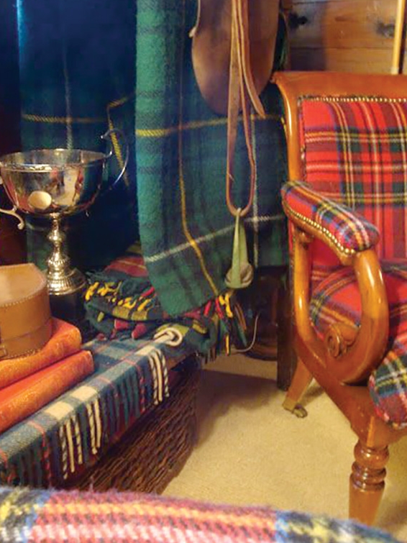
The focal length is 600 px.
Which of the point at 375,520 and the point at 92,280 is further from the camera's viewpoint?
the point at 92,280

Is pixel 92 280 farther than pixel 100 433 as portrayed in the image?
Yes

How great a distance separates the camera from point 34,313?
3.10ft

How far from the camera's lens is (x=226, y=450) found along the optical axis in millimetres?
1436

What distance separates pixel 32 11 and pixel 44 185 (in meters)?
0.38

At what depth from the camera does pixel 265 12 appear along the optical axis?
1.27 metres

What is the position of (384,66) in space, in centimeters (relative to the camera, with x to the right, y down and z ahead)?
(49, -56, 163)

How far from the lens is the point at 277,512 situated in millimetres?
426

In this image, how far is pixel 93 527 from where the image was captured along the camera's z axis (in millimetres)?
422

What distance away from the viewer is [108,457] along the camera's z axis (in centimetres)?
110

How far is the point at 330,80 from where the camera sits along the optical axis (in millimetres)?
1324

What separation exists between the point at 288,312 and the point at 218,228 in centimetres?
40

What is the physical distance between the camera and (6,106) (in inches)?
51.3

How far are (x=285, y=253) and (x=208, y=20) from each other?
55 centimetres

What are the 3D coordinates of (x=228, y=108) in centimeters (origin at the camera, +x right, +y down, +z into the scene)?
(5, -33, 121)

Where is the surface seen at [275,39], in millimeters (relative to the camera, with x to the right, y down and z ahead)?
(159, -516, 1326)

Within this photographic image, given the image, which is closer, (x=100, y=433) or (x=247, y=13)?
(x=100, y=433)

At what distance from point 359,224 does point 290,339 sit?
742 mm

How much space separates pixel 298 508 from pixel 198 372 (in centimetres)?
35

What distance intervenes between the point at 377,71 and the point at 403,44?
10 centimetres

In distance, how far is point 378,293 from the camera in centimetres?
91
